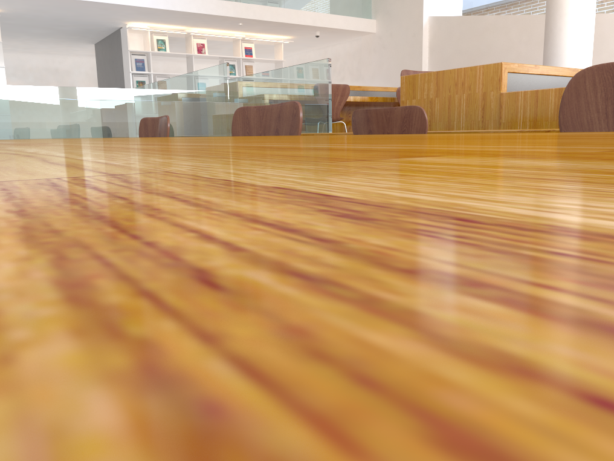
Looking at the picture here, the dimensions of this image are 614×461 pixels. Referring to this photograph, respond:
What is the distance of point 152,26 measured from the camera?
28.3 feet

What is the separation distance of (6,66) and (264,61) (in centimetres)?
556

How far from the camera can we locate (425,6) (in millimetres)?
8590

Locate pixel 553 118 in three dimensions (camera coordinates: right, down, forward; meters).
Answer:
(1.19, -0.54, 2.58)

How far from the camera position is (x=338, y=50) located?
10.7 meters

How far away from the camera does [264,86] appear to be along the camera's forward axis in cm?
446

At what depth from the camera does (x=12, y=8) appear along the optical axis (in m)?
7.20

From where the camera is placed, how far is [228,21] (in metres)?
8.34

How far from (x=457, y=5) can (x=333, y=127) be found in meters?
4.23

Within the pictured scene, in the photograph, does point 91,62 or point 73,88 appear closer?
point 73,88

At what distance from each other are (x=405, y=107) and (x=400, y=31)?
793 centimetres

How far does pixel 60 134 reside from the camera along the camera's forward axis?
2.70 metres

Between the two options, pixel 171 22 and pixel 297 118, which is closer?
pixel 297 118

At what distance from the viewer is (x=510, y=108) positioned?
277 cm

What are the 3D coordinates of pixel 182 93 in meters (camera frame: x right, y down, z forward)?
(-1.39, -1.53, 5.97)

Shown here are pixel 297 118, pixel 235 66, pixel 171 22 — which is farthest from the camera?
pixel 235 66

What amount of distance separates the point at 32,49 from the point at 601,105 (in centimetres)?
1196

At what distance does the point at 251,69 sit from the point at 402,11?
2810mm

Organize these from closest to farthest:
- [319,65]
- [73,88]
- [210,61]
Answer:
[319,65] < [73,88] < [210,61]

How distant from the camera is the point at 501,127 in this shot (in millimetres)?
2829

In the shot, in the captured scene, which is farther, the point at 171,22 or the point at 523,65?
the point at 171,22

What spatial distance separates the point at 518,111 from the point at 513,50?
5398 mm

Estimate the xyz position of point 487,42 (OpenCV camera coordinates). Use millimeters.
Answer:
(2622, -2739, 7790)
